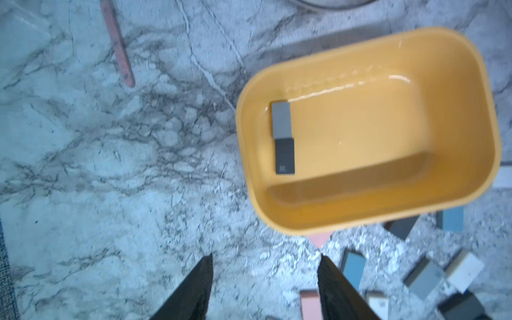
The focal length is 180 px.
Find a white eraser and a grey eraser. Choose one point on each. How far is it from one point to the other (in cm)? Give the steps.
White eraser: pixel (463, 270), depth ~ 22.1 cm
Grey eraser: pixel (281, 114), depth ~ 23.1 cm
Offset in the image plane ~ 29.0 cm
Depth offset = 23.1 - 22.1 = 1.0 cm
Straight-line distance = sqrt(offset in the image plane**2 + depth offset**2) = sqrt(29.0**2 + 1.0**2) = 29.0 cm
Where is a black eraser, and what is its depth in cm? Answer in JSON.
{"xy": [285, 147], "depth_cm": 23.1}
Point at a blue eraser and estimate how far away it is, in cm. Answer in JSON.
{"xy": [450, 217], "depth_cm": 22.2}
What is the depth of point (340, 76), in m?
0.22
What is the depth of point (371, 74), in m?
0.23
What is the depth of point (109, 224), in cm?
26.0
